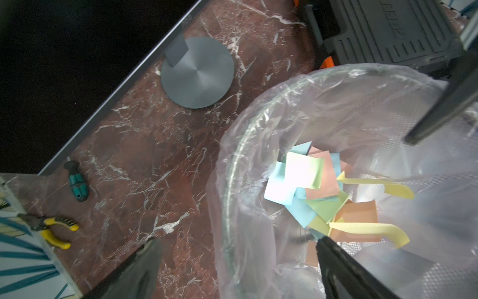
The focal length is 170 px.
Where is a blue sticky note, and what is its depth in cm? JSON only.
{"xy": [299, 209], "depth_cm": 29.7}
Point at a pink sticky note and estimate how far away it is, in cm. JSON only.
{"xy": [329, 189], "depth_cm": 27.0}
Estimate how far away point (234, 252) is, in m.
0.126
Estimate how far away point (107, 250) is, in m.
0.388
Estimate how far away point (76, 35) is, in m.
0.179
